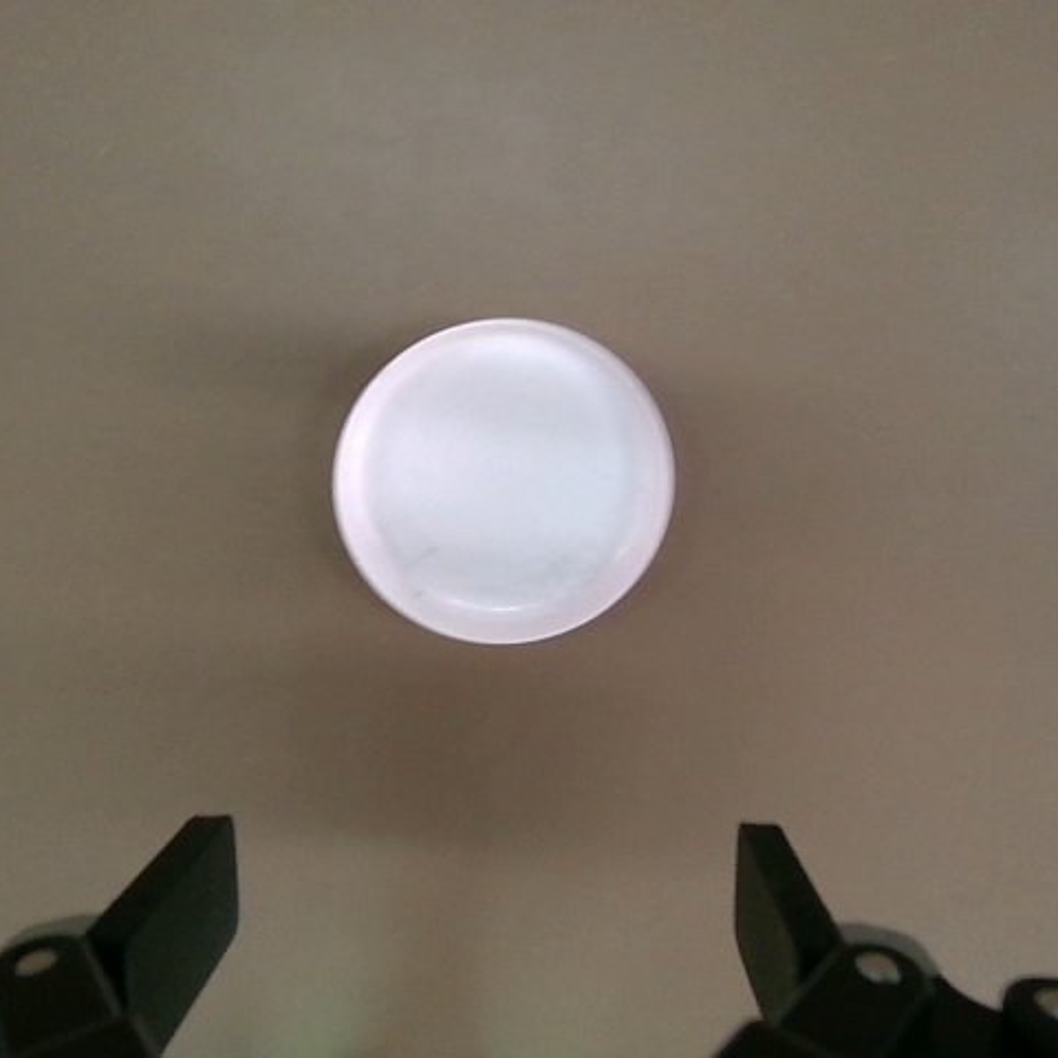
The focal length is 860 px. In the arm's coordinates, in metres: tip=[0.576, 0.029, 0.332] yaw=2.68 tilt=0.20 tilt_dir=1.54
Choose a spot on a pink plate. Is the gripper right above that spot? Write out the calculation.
Pink plate: pixel (503, 483)
Spot straight below the gripper: (474, 468)
Offset right in the picture ≈ 0.017 m
Offset up in the picture ≈ -0.009 m
Picture right, in the arm's axes = (cos(yaw), sin(yaw)) = (cos(2.68), sin(2.68)) = (-0.895, 0.445)
Picture up, in the arm's axes = (-sin(yaw), cos(yaw)) = (-0.445, -0.895)
Move = offset right * picture right + offset up * picture up = 0.017 * (-0.895, 0.445) + (-0.009) * (-0.445, -0.895) = (-0.011, 0.016) m
Goal = tip + move = (0.576, 0.029) + (-0.011, 0.016) = (0.565, 0.045) m
Length of the move = sqrt((-0.011)^2 + 0.016^2) = 0.019 m
Lined up (within 0.02 m)? 0.019 < 0.02, so yes
